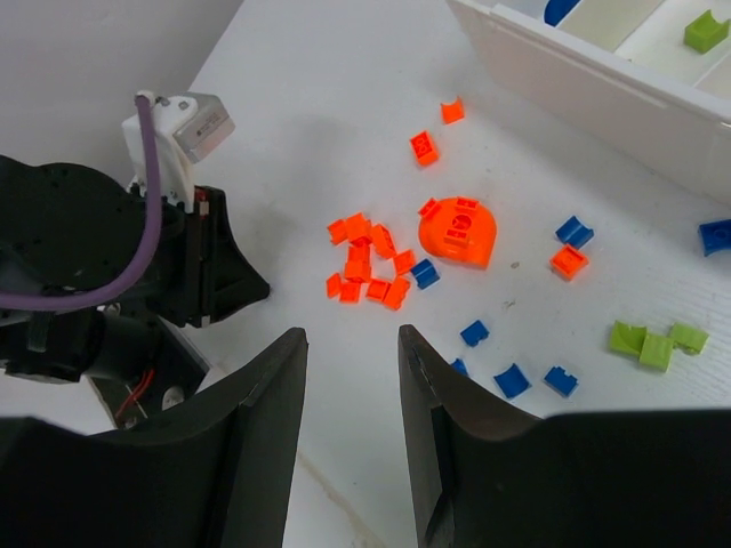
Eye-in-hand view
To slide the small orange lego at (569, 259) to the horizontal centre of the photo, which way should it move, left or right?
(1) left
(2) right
1
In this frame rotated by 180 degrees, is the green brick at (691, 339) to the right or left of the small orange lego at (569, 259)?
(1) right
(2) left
2
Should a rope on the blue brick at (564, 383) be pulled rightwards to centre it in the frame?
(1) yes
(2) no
2
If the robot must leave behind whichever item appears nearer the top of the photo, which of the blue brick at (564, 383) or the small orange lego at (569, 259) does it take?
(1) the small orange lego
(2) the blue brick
2
